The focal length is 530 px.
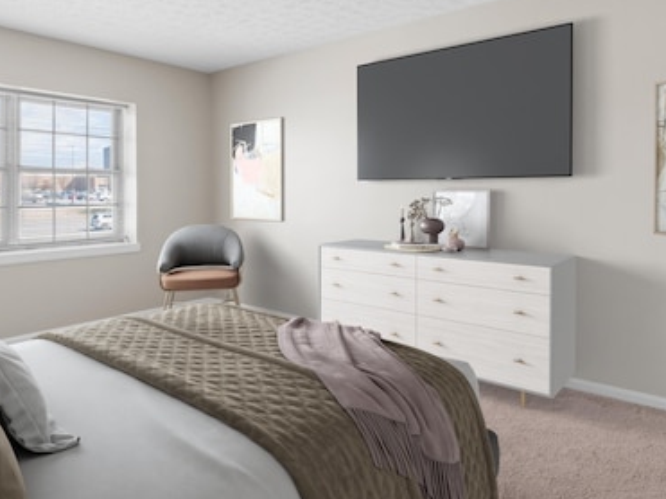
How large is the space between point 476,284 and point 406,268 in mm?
512

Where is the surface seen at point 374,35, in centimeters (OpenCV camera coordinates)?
(34, -174, 414)

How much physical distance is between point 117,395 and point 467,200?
2.67 meters

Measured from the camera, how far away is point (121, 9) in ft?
11.9

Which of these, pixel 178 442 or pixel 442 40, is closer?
pixel 178 442

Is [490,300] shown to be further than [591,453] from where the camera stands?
Yes

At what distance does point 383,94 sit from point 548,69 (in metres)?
1.29

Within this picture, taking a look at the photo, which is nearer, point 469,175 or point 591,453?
point 591,453

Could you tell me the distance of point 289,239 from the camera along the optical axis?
4983 millimetres

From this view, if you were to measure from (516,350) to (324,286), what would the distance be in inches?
59.5

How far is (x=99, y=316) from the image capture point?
4939 mm

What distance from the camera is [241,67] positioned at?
5240 millimetres

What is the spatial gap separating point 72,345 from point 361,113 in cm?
282

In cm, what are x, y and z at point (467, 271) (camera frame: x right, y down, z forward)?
(81, 13, 319)

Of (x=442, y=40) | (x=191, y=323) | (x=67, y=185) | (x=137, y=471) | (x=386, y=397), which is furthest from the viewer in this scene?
(x=67, y=185)

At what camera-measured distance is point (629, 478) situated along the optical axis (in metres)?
2.33

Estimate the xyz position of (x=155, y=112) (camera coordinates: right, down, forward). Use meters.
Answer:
(-1.72, -1.35, 5.13)

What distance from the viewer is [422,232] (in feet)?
12.3

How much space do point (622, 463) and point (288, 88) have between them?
151 inches

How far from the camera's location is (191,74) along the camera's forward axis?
17.7 ft

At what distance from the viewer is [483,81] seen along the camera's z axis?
3479 mm

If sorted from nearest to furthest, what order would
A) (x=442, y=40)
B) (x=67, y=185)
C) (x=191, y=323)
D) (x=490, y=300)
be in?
(x=191, y=323), (x=490, y=300), (x=442, y=40), (x=67, y=185)

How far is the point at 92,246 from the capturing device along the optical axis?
484 cm
